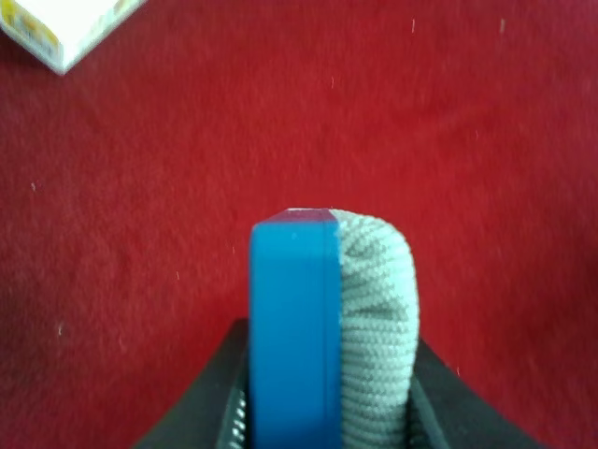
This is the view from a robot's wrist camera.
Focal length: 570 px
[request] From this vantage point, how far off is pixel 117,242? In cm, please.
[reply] 30.1
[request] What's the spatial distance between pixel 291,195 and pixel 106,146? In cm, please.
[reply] 10.8
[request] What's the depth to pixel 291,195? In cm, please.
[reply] 34.8
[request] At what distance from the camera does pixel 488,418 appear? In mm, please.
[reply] 79
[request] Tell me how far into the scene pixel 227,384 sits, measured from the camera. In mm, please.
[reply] 89
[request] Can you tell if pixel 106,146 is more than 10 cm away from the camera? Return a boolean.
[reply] true
